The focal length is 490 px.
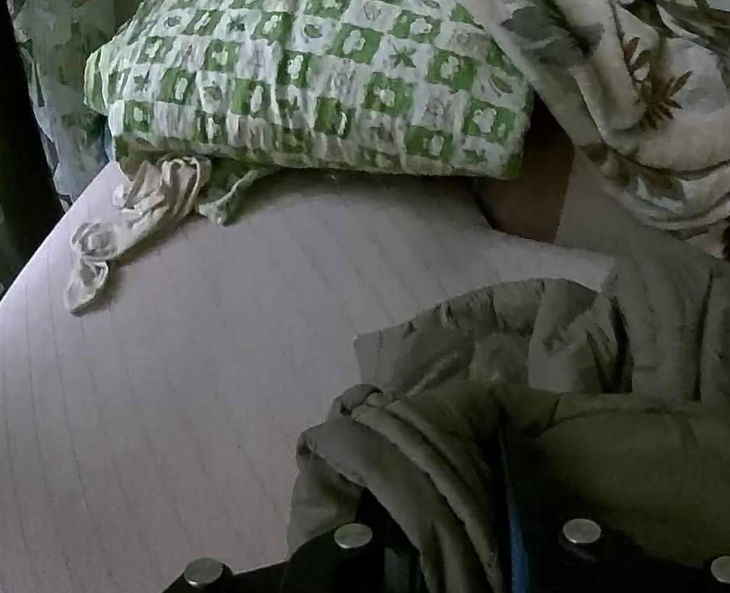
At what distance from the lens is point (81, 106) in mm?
667

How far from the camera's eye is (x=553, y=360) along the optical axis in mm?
278

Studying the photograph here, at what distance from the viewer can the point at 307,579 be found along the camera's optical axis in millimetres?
67

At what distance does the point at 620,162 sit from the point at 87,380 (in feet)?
1.85

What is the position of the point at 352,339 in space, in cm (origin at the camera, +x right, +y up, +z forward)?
(-1.1, -3.7, 41.9)

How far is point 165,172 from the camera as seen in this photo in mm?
503

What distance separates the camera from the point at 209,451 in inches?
13.44

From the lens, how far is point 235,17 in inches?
17.36

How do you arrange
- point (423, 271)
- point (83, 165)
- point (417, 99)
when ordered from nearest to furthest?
1. point (417, 99)
2. point (423, 271)
3. point (83, 165)

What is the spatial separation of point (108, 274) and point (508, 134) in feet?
1.38

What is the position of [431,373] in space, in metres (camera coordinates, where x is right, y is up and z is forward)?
(0.045, -0.052, 0.324)

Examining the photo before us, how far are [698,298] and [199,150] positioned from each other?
0.50m

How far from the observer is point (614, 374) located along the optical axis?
0.27m

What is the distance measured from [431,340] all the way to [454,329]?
2.3 cm

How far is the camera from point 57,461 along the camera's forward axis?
32.6cm

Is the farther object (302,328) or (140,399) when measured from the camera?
(302,328)

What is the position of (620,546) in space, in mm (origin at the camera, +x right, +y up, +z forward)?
(40, -42, 64)

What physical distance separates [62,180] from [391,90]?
2.153 feet

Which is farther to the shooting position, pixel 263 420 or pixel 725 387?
pixel 263 420

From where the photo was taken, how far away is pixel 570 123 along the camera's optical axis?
0.43 meters

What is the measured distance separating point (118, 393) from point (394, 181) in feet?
1.26

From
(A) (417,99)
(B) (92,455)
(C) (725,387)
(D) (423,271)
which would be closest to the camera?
(C) (725,387)

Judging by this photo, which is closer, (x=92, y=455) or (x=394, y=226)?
(x=92, y=455)
